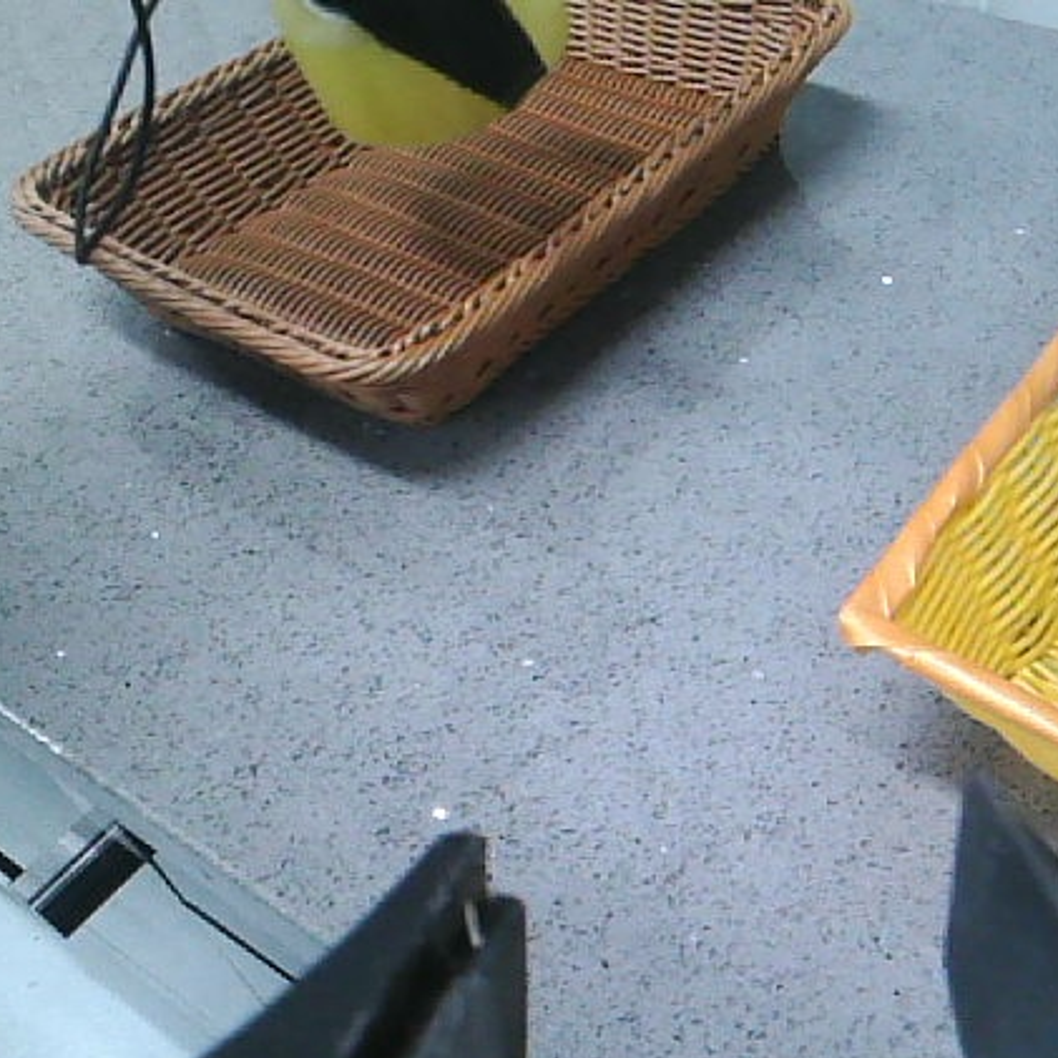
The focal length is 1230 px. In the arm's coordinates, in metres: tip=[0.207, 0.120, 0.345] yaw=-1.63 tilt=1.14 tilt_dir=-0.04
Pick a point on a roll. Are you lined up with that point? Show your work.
Roll: at (398, 76)
Spot straight below the gripper: below the picture
Error right in the picture ≈ -0.120 m
Error up in the picture ≈ 0.401 m
Picture right, in the arm's axes = (cos(yaw), sin(yaw)) = (cos(-1.63), sin(-1.63)) = (-0.059, -0.998)
Picture up, in the arm's axes = (-sin(yaw), cos(yaw)) = (0.998, -0.059)
Move = error right × picture right + error up × picture up = -0.120 × (-0.059, -0.998) + 0.401 × (0.998, -0.059) = (0.407, 0.096) m
New position = tip + move = (0.207, 0.120) + (0.407, 0.096) = (0.614, 0.216) m
Distance to move = √(0.407² + 0.096²) = 0.418 m
Lined up (within 0.02 m)? 0.418 ≥ 0.02, so no
